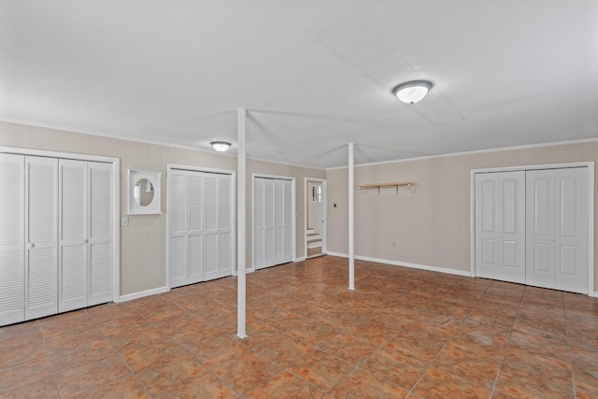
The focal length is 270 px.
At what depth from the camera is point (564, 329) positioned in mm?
3242

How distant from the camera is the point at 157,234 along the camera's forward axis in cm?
464

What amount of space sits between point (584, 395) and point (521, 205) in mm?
3791

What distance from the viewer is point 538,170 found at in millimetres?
4902

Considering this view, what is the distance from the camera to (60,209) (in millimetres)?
3711

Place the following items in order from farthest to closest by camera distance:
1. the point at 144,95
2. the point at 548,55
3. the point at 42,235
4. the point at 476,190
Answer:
the point at 476,190 → the point at 42,235 → the point at 144,95 → the point at 548,55

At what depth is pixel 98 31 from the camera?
1.67 m

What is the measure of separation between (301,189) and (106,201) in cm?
433

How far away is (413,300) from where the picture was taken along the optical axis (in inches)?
165

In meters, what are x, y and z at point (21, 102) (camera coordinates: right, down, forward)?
(-2.87, -1.00, 2.81)

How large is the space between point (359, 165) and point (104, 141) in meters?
5.57

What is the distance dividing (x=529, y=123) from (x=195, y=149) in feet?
17.3

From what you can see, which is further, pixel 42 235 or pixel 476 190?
pixel 476 190

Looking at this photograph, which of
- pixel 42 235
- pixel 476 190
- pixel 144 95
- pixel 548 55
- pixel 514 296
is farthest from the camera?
pixel 476 190

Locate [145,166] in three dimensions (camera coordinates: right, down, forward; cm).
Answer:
(-256, -54, 452)

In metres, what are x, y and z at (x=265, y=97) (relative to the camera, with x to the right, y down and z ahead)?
(-0.33, -1.03, 2.74)

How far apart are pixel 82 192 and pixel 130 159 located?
81cm

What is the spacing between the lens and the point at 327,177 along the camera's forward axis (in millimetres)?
8008

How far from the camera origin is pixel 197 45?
1834mm

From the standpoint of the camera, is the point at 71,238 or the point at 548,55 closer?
the point at 548,55

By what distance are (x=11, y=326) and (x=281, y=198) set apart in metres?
4.90

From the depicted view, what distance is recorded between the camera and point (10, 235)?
3361 mm

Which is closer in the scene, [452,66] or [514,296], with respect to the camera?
[452,66]
